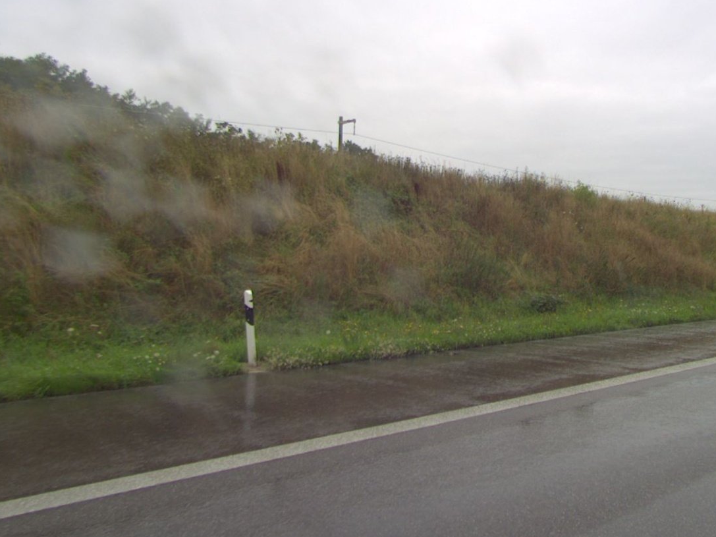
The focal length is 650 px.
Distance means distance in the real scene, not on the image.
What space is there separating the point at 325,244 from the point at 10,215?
6706 millimetres

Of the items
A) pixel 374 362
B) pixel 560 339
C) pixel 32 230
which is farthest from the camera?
pixel 560 339

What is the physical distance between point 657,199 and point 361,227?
21.4 metres

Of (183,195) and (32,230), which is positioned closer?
(32,230)

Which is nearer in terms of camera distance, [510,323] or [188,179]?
[510,323]

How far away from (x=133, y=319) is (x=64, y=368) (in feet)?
11.7

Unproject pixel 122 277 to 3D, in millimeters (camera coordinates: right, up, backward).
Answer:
(-4143, -150, -11901)

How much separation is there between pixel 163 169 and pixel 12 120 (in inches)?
137

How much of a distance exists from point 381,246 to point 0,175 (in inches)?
339

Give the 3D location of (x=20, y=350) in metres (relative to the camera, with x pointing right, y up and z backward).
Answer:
(-4.92, -1.15, -9.94)

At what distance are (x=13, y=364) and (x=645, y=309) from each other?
47.1 ft

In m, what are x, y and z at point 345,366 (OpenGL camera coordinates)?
(-0.18, -1.42, -10.00)

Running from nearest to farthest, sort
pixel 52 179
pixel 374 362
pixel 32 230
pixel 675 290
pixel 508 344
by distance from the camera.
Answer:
pixel 374 362 → pixel 32 230 → pixel 508 344 → pixel 52 179 → pixel 675 290

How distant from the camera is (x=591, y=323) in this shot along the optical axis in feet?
46.8

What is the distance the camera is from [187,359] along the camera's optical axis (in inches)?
355

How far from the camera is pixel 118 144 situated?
15.7m

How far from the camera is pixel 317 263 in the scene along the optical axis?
46.4 ft

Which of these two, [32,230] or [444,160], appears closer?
[32,230]

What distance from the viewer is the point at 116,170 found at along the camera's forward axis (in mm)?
14829

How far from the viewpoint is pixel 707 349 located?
1055 centimetres

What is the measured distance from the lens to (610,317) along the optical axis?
50.1ft

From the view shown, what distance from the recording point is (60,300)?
11.4 metres

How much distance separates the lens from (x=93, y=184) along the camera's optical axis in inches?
568
